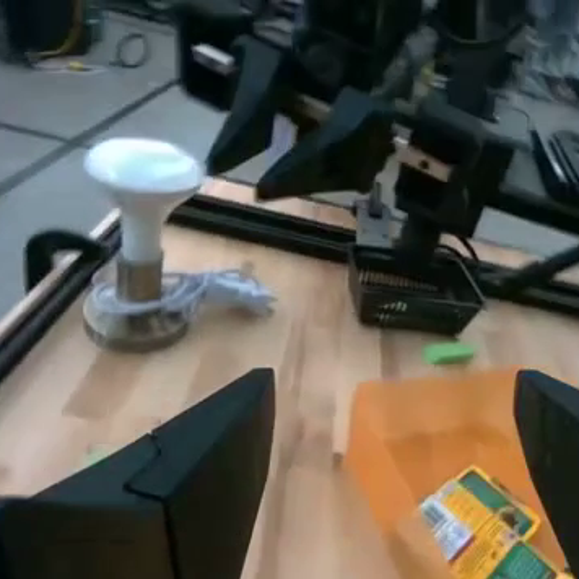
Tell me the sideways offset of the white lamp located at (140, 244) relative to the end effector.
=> Estimate: 19.2 centimetres left.
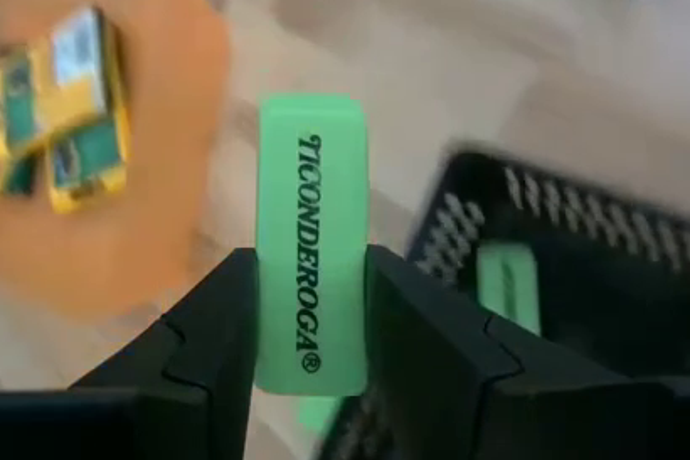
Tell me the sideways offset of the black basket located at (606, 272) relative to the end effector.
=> Estimate: 12.0 centimetres right.
